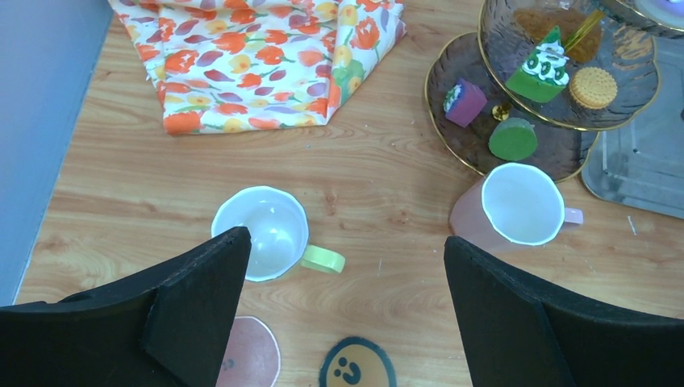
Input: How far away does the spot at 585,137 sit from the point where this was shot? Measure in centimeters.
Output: roughly 47.1 cm
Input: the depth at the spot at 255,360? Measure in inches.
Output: roughly 14.5 in
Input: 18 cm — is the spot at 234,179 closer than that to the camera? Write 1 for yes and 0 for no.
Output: 0
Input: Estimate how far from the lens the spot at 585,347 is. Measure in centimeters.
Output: roughly 6.0 cm
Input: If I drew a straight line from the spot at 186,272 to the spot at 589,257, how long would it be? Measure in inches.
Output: roughly 19.5 in
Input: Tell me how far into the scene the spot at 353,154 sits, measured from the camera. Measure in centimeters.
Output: roughly 45.0 cm
